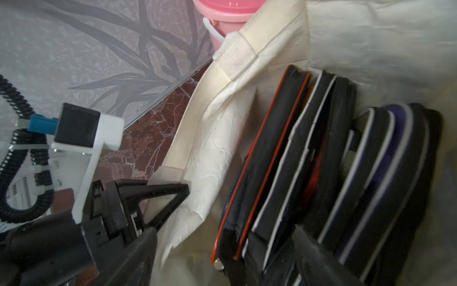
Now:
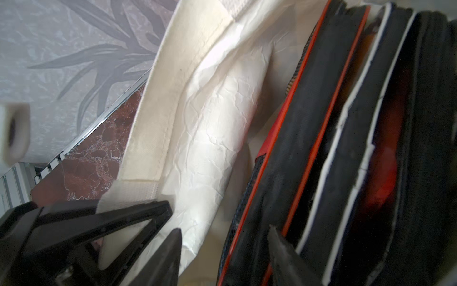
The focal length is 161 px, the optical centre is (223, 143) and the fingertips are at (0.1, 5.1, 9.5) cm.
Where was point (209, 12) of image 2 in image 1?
[219, 76]
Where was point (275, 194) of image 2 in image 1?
[255, 173]
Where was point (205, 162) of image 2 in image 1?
[211, 160]
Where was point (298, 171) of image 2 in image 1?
[267, 161]
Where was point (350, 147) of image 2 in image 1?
[295, 149]
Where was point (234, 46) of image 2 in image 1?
[232, 93]
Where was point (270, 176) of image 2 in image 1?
[252, 164]
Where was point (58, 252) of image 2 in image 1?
[134, 199]
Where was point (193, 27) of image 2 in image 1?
[210, 83]
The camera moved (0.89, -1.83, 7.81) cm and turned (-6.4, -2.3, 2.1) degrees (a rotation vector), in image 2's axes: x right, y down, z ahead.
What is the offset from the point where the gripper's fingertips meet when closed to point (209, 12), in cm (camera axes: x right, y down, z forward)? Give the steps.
Match in image 1: (219, 76)
Lens distortion: small
Corrected for the turn = (219, 76) rotated by (6.4, 2.3, -2.1) degrees = (222, 54)
Disparity in y = 54 - 12 = 42 px
Pixels from centre = 54 - 143 = -89 px
Depth = (focal length * move down - pixels from centre * move ahead) / disparity = (161 * (-1.83) - (-89) * 7.81) / 42 = (-294.63 - (-695.09)) / 42 = 400.46 / 42 = 9.5 cm
Right of the camera ≈ -0.8 cm
Down from the camera ≈ -7.3 cm
Offset = (right, down, depth) - fingertips = (-0.8, -7.3, 9.5) - (0.1, 5.1, 9.5) = (-0.9, -12.4, 0.0) cm
Between the fingers? no
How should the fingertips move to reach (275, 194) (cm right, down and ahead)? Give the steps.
Match in image 1: (255, 173)
Lens distortion: small
Corrected for the turn = (255, 173) rotated by (6.4, 2.3, -2.1) degrees = (262, 154)
Disparity in y = 154 - 194 = -40 px
Pixels from centre = 154 - 143 = 11 px
Depth = (focal length * move down - pixels from centre * move ahead) / disparity = (161 * (-1.83) - 11 * 7.81) / (-40) = (-294.63 - 85.91) / (-40) = -380.54 / (-40) = 9.5 cm
Right of the camera ≈ 3.1 cm
Down from the camera ≈ 2.8 cm
Offset = (right, down, depth) - fingertips = (3.1, 2.8, 9.5) - (0.1, 5.1, 9.5) = (3.0, -2.3, 0.0) cm
Between the fingers? no
